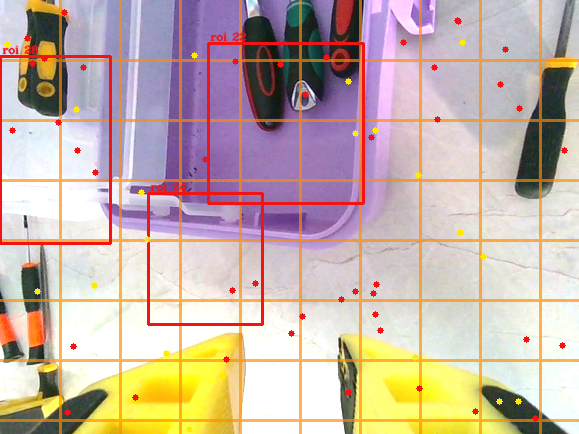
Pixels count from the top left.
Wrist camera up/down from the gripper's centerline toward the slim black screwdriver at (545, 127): Up
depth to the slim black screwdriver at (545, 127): 0.152 m
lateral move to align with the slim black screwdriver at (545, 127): Right by 0.111 m
